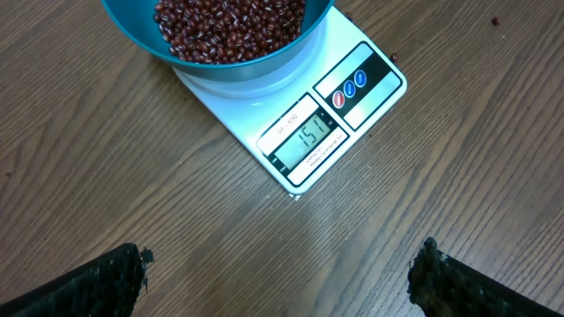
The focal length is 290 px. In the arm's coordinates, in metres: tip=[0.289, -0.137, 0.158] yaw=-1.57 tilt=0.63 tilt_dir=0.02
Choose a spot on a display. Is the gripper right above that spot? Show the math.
Display: pixel (306, 137)
Where the gripper would land: (284, 228)
Offset right in the picture ≈ 0.018 m
Offset up in the picture ≈ 0.080 m
Picture right, in the arm's axes = (cos(yaw), sin(yaw)) = (cos(-1.57), sin(-1.57)) = (0.001, -1.000)
Picture up, in the arm's axes = (-sin(yaw), cos(yaw)) = (1.000, 0.001)
Move = offset right × picture right + offset up × picture up = 0.018 × (0.001, -1.000) + 0.080 × (1.000, 0.001) = (0.080, -0.018) m
Goal = tip + move = (0.289, -0.137) + (0.080, -0.018) = (0.369, -0.155) m
Distance to move = √(0.080² + (-0.018)²) = 0.082 m
Lined up (within 0.02 m)? 0.082 ≥ 0.02, so no
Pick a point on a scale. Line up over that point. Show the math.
Scale: pixel (298, 113)
Where the gripper would land: (284, 228)
Offset right in the picture ≈ 0.011 m
Offset up in the picture ≈ 0.102 m
Picture right, in the arm's axes = (cos(yaw), sin(yaw)) = (cos(-1.57), sin(-1.57)) = (0.001, -1.000)
Picture up, in the arm's axes = (-sin(yaw), cos(yaw)) = (1.000, 0.001)
Move = offset right × picture right + offset up × picture up = 0.011 × (0.001, -1.000) + 0.102 × (1.000, 0.001) = (0.102, -0.011) m
Goal = tip + move = (0.289, -0.137) + (0.102, -0.011) = (0.391, -0.148) m
Distance to move = √(0.102² + (-0.011)²) = 0.103 m
Lined up to begin with (within 0.02 m)? 0.103 ≥ 0.02, so no
